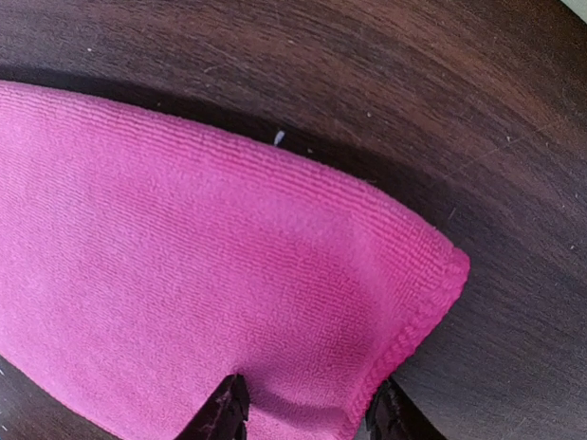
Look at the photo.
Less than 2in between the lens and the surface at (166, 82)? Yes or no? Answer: no
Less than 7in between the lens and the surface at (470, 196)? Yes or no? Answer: yes
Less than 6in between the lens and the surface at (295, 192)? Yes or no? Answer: yes
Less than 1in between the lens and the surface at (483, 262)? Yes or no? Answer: no
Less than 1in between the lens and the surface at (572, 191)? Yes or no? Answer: no
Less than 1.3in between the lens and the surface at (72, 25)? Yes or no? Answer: no
